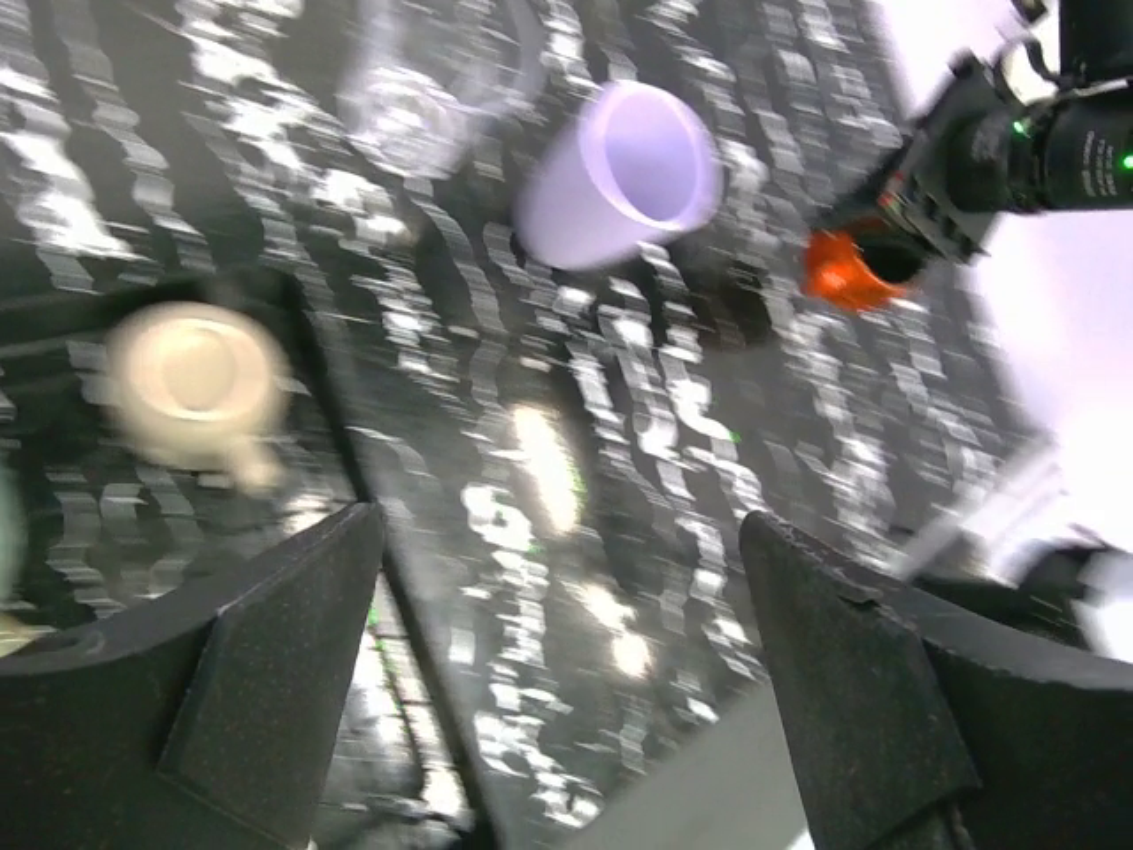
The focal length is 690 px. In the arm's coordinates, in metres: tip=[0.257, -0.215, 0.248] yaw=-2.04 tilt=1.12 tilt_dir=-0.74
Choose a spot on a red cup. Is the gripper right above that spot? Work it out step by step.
Red cup: pixel (850, 270)
Going straight down, the gripper lands at: (335, 540)
Gap right in the image ≈ 0.291 m
Gap up in the image ≈ 0.177 m
Image right, in the arm's axes = (cos(yaw), sin(yaw)) = (cos(-2.04), sin(-2.04)) = (-0.452, -0.892)
Image up, in the arm's axes = (-sin(yaw), cos(yaw)) = (0.892, -0.452)
Move = gap right × image right + gap up × image up = 0.291 × (-0.452, -0.892) + 0.177 × (0.892, -0.452) = (0.026, -0.340) m
Goal = tip + move = (0.257, -0.215) + (0.026, -0.340) = (0.283, -0.555) m
Length of the move = √(0.026² + (-0.340)²) = 0.341 m
Lined up (within 0.02 m)? 0.341 ≥ 0.02, so no
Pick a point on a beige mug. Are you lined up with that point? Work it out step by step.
Beige mug: pixel (192, 372)
Going straight down, the gripper lands at: (335, 540)
Gap right in the image ≈ -0.074 m
Gap up in the image ≈ 0.059 m
Image right, in the arm's axes = (cos(yaw), sin(yaw)) = (cos(-2.04), sin(-2.04)) = (-0.452, -0.892)
Image up, in the arm's axes = (-sin(yaw), cos(yaw)) = (0.892, -0.452)
Move = gap right × image right + gap up × image up = -0.074 × (-0.452, -0.892) + 0.059 × (0.892, -0.452) = (0.086, 0.039) m
Goal = tip + move = (0.257, -0.215) + (0.086, 0.039) = (0.343, -0.176) m
Length of the move = √(0.086² + 0.039²) = 0.094 m
Lined up (within 0.02 m)? 0.094 ≥ 0.02, so no
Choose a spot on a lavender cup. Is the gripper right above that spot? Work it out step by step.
Lavender cup: pixel (629, 169)
Going straight down, the gripper lands at: (335, 540)
Gap right in the image ≈ 0.138 m
Gap up in the image ≈ 0.216 m
Image right, in the arm's axes = (cos(yaw), sin(yaw)) = (cos(-2.04), sin(-2.04)) = (-0.452, -0.892)
Image up, in the arm's axes = (-sin(yaw), cos(yaw)) = (0.892, -0.452)
Move = gap right × image right + gap up × image up = 0.138 × (-0.452, -0.892) + 0.216 × (0.892, -0.452) = (0.130, -0.221) m
Goal = tip + move = (0.257, -0.215) + (0.130, -0.221) = (0.387, -0.436) m
Length of the move = √(0.130² + (-0.221)²) = 0.256 m
Lined up (within 0.02 m)? 0.256 ≥ 0.02, so no
